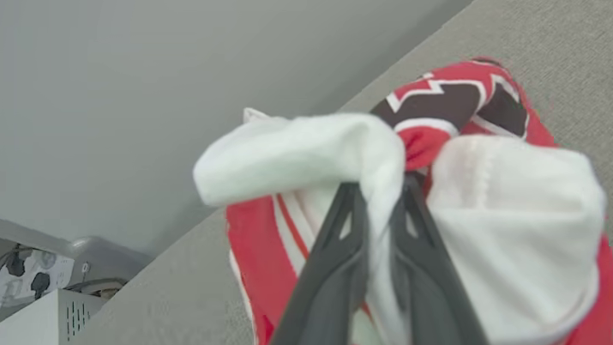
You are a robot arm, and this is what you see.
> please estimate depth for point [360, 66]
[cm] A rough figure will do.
64 centimetres.
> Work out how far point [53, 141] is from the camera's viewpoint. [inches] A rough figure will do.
20 inches.
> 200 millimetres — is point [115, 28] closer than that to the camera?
No.
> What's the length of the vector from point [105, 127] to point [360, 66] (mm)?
358 millimetres.
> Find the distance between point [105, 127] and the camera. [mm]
524 millimetres.
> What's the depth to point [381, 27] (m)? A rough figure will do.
0.61 metres.
